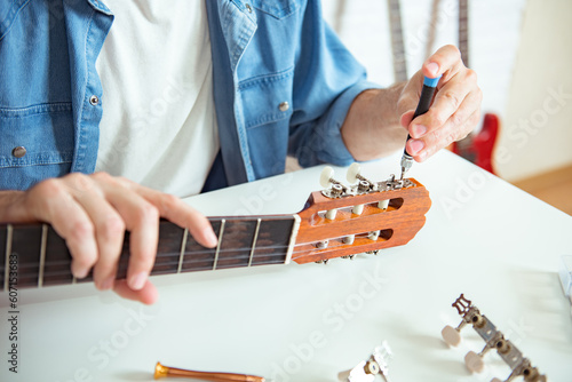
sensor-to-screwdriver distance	89.3 cm
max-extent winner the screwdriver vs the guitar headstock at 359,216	the guitar headstock
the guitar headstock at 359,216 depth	88.0 cm
